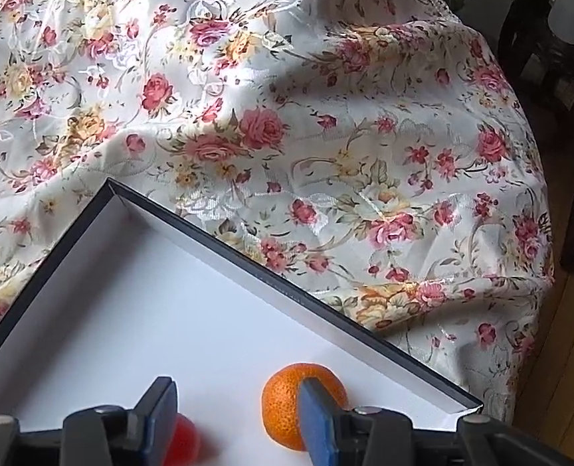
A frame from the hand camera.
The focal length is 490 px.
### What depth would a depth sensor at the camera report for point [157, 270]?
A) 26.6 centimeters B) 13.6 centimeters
A) 26.6 centimeters

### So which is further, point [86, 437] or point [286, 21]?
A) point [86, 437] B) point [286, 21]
B) point [286, 21]

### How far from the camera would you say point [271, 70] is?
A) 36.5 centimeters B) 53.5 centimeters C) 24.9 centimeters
C) 24.9 centimeters

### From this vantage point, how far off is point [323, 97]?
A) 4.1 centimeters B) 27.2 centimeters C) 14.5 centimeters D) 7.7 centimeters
B) 27.2 centimeters

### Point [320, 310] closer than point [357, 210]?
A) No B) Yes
B) Yes

